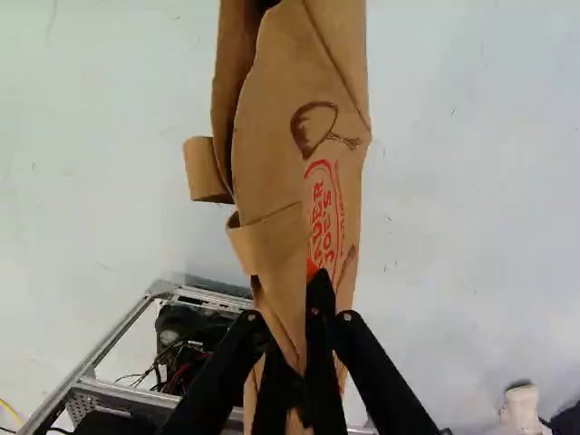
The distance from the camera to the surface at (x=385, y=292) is 63.5 cm.
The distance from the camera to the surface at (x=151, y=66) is 42.8 cm.
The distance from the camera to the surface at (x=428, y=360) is 74.3 cm.
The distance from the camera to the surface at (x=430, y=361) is 74.5 cm.
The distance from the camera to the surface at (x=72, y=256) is 60.6 cm.
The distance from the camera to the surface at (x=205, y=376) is 9.4 cm.
